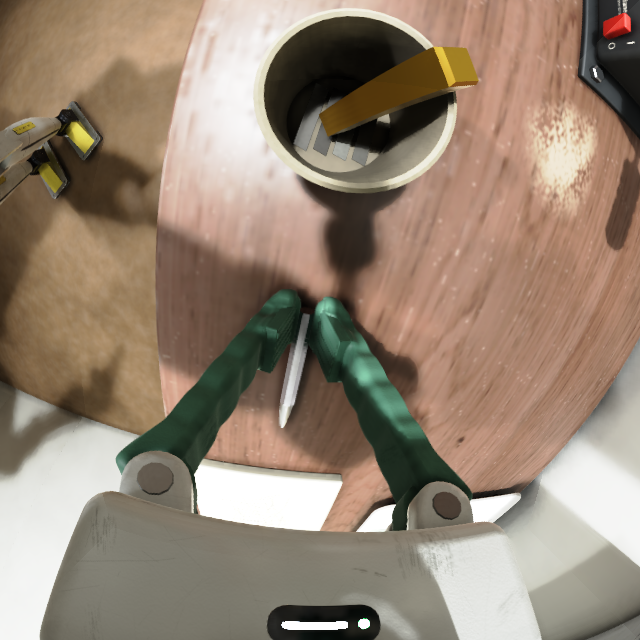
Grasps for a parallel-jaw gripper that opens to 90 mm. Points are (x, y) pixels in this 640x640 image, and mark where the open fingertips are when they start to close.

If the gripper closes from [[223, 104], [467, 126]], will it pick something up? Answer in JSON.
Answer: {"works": true}

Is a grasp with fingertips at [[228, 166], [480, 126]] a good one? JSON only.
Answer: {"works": true}

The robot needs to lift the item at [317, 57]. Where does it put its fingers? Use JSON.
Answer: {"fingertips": [[244, 48], [451, 175]]}

